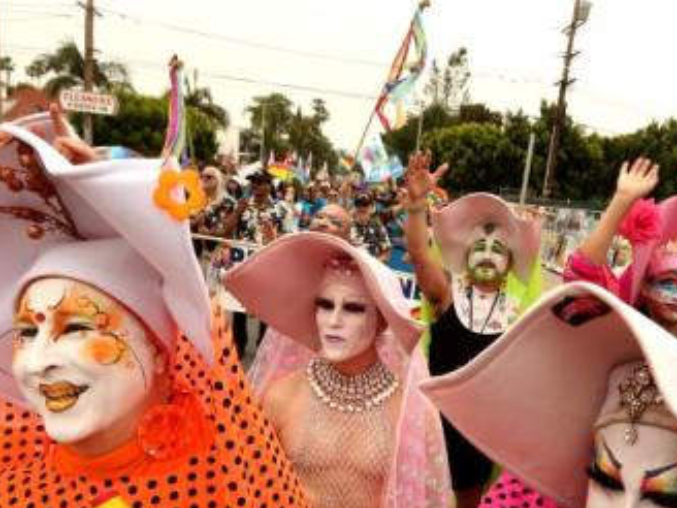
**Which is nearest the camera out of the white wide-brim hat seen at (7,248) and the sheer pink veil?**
The white wide-brim hat

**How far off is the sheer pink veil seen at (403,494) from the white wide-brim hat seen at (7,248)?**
Approximately 0.85 metres

